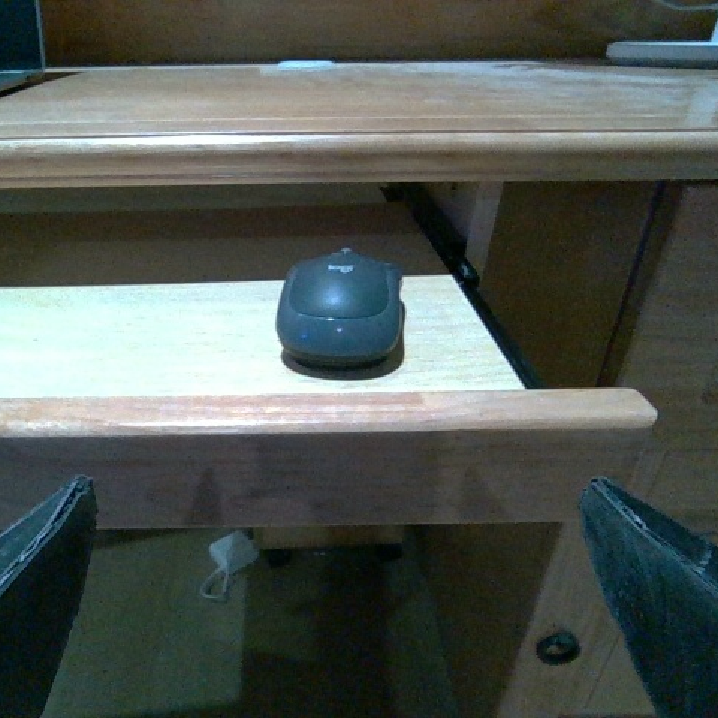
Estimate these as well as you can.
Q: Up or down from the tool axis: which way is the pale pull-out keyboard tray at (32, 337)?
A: Move down.
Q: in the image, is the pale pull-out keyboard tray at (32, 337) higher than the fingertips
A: Yes.
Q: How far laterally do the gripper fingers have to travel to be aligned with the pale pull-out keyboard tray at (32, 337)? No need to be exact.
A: Around 137 mm to the left.
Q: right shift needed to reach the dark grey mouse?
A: Yes
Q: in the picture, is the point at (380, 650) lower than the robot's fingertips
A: Yes.
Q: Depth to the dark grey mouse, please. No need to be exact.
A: Roughly 253 mm from the viewpoint.
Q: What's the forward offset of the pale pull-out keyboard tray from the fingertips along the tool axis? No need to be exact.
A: The pale pull-out keyboard tray: 192 mm.
